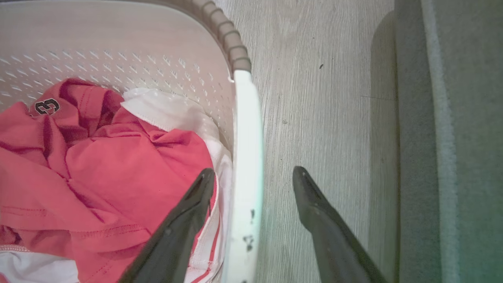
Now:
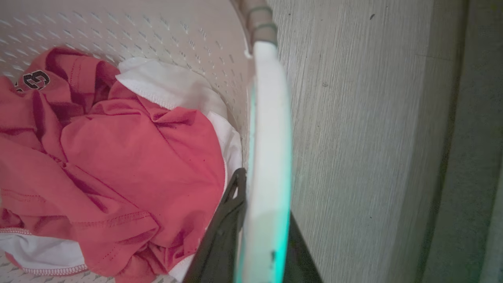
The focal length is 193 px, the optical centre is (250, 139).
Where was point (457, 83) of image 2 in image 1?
[400, 118]
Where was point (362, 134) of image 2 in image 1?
[321, 166]
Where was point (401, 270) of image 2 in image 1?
out of view
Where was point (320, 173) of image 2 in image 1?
[285, 205]
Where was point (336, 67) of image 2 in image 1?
[294, 107]
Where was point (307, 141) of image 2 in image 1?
[272, 174]
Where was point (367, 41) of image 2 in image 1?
[319, 85]
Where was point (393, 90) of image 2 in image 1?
[345, 126]
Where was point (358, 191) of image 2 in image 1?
hidden
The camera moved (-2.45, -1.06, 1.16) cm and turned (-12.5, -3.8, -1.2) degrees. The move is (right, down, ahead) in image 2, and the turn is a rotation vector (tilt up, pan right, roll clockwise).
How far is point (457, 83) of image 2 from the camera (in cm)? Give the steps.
Same point in image 1: (400, 118)
Lens distortion: too large to triangulate
Estimated depth ≈ 20.6 cm
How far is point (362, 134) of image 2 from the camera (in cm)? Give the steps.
Same point in image 1: (321, 166)
Lens distortion: small
Without the rotation = (321, 166) rotated by (12.5, 3.8, 1.2) degrees = (335, 125)
Parallax in x = 335 − 362 = -27 px
Pixels from centre = 335 − 250 = 85 px
Depth = (focal length × move right − pixels from centre × move ahead) ÷ parallax = (193 × (-2.45) − 85 × 1.16) ÷ (-27) = (-472.85 − 98.6) ÷ (-27) = -571.45 ÷ (-27) = 21.2 cm
